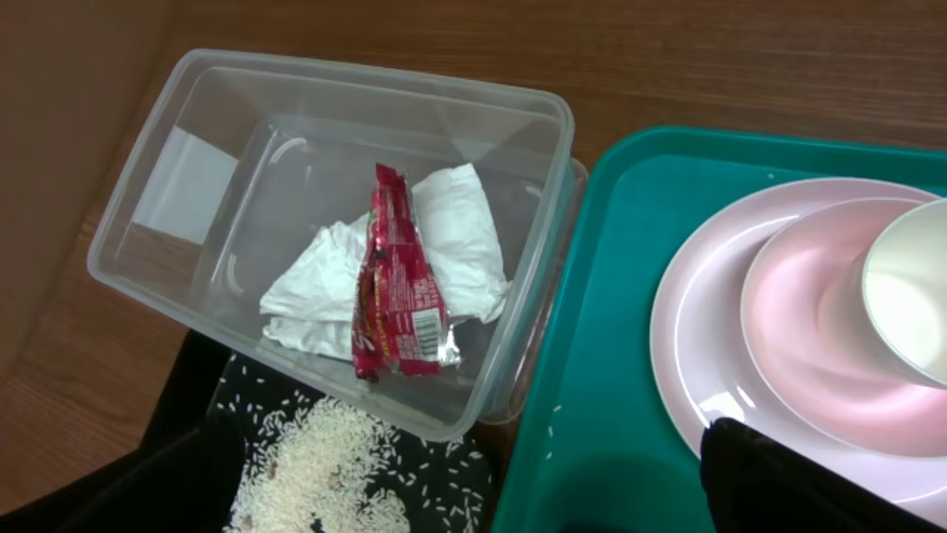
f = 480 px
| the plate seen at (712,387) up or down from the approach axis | down |
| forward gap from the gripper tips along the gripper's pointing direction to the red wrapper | 170 mm |
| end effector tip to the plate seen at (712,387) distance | 228 mm |
